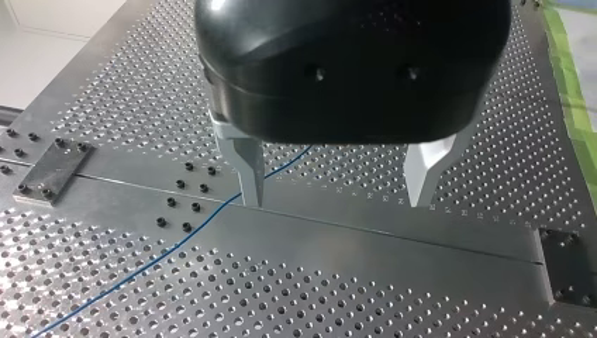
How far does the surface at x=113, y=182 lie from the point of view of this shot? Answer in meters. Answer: ~0.530m
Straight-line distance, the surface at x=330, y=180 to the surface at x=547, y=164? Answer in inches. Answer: ~12.5in
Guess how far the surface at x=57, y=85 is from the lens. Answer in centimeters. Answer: ~63.7cm
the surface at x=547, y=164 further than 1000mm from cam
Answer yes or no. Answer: no
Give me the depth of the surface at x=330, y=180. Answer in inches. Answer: ~22.0in
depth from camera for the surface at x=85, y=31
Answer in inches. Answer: ~71.6in
